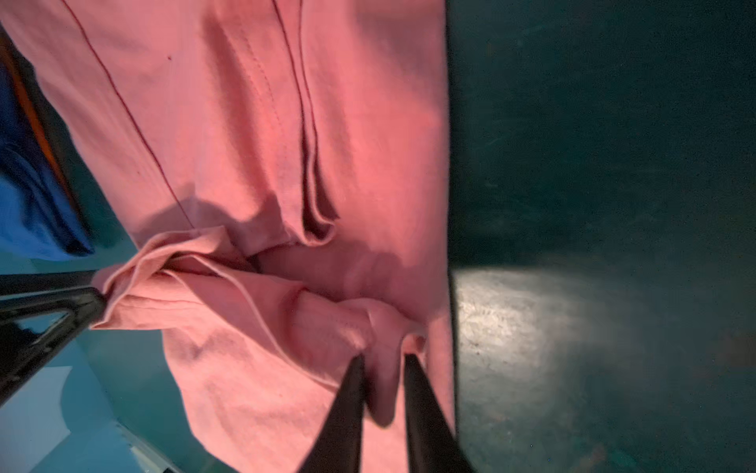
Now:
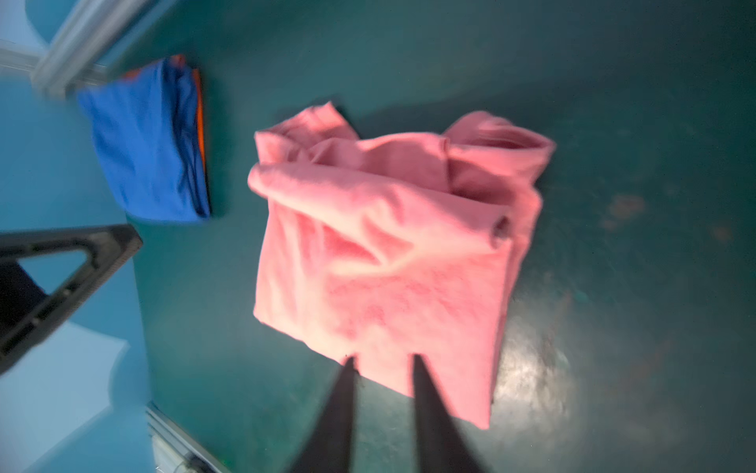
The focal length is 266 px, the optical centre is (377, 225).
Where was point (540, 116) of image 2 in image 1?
[577, 155]
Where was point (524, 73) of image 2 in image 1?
[547, 52]
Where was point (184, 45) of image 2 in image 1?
out of view
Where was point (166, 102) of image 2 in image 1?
out of view
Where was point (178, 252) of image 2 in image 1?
hidden
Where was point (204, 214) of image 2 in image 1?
[84, 249]
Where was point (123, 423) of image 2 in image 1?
[90, 443]
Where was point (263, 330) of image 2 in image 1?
hidden
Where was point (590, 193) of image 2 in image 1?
[668, 316]
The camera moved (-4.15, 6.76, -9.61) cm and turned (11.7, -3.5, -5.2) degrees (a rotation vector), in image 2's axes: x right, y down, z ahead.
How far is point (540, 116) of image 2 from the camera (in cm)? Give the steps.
Match in image 1: (577, 155)
Lens distortion: small, but non-square pixels can throw off triangulation
Depth ≈ 17.1 cm
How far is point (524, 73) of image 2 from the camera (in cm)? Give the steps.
Match in image 1: (547, 52)
Lens distortion: small, but non-square pixels can throw off triangulation
Depth ≈ 17.3 cm
